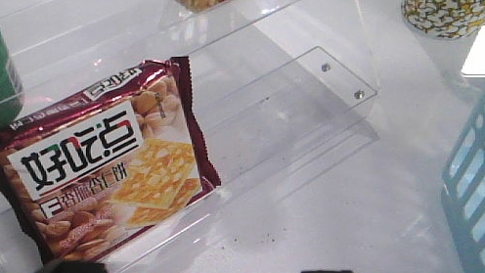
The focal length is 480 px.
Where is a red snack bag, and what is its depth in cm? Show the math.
Position in the image: (103, 164)
Opposite edges: (13, 210), (197, 124)
Size in pixels = √((197 - 13)² + (210 - 124)²) = 203 px
Physical size ≈ 13.8 cm
Depth = focal length × physical size / size in pixels = 480 × 13.8 / 203 = 32.6 cm
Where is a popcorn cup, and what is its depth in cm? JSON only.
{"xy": [446, 6], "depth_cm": 49.0}
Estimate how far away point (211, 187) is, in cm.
39.2
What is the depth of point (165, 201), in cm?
36.2
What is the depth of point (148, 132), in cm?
32.2
